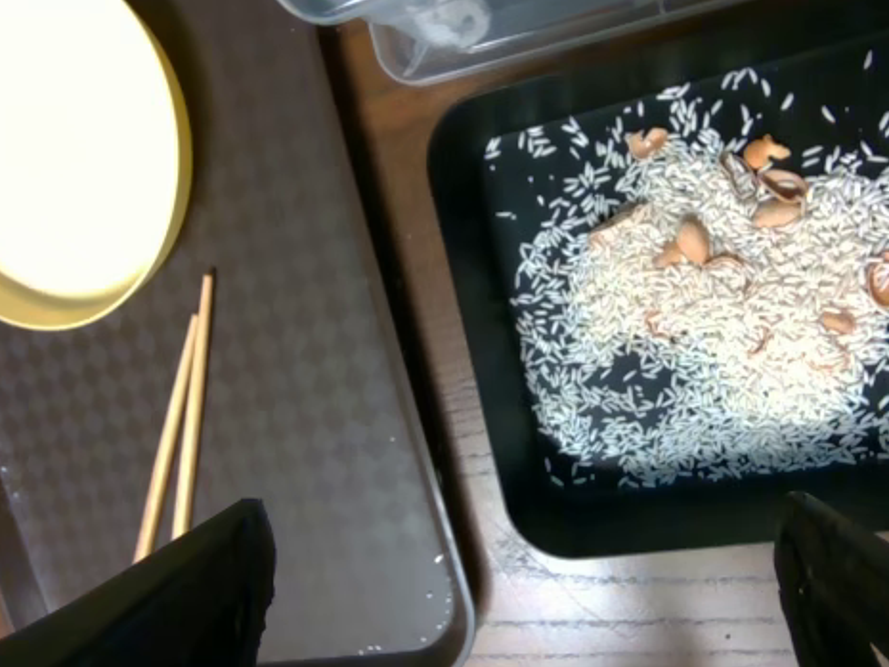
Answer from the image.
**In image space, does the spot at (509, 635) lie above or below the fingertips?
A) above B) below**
B)

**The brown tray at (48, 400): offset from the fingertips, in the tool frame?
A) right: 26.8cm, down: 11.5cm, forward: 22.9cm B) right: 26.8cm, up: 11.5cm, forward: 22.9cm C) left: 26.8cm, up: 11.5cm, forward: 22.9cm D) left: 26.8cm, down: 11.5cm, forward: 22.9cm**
D)

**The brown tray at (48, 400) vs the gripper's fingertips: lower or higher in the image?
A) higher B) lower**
A)

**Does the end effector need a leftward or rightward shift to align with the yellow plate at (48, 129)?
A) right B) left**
B)

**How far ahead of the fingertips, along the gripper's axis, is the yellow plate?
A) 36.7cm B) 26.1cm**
B)

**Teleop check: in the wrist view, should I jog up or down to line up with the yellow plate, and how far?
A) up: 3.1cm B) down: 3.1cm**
A)

